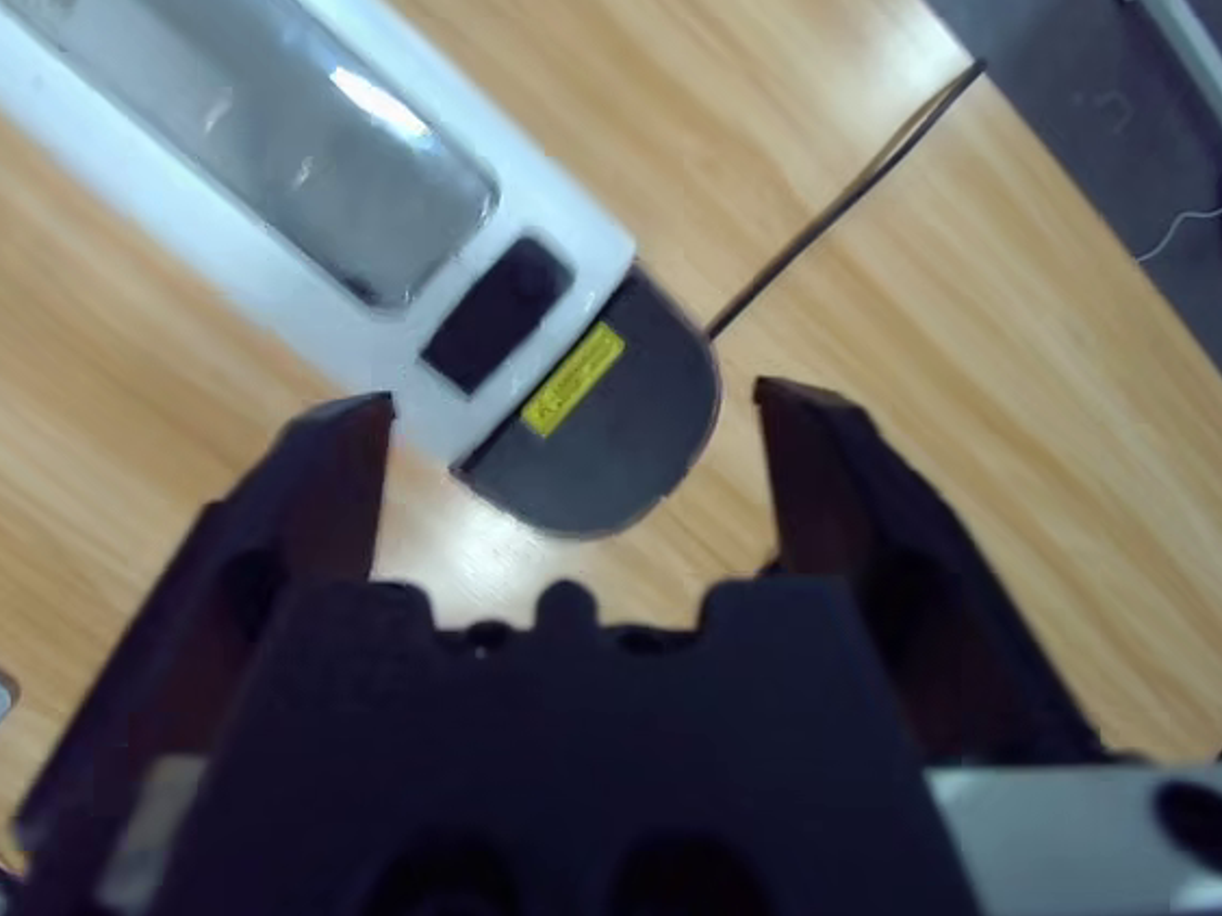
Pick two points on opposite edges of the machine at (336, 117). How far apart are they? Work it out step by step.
True size ≈ 9.1 cm
Edge pixels: (208, 274), (411, 27)
Size in the image = √((411 - 208)² + (274 - 27)²) = 320 px
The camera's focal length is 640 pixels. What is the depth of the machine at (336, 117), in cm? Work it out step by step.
Distance from the camera = focal length × true size / size in the image = 640 × 9.1 / 320 = 18.2 cm
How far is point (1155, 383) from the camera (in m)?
0.48
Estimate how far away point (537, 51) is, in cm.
38.4
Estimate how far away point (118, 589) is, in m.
0.37
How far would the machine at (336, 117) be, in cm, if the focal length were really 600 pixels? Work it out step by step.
Distance from the camera = focal length × true size / size in the image = 600 × 9.1 / 320 = 17.1 cm
